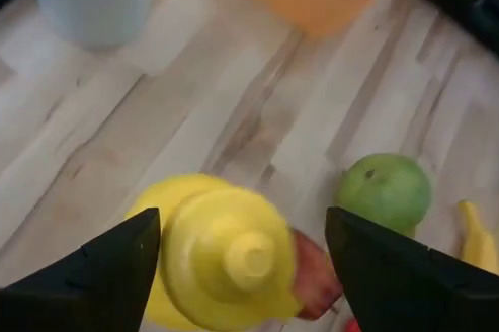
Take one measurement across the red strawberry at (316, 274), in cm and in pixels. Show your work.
Actual size ~ 5.3 cm
Endpoints: (316, 244), (318, 318)
Size in pixels = sqrt((318 - 316)**2 + (318 - 244)**2) = 74 px
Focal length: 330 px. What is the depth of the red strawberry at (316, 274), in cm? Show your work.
Distance = focal length * actual size / size in pixels = 330 * 5.3 / 74 = 23.6 cm
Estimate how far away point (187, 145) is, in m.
0.299
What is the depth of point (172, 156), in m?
0.293
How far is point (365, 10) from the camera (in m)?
0.396
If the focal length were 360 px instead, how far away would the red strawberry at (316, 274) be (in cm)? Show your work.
Distance = focal length * actual size / size in pixels = 360 * 5.3 / 74 = 25.8 cm
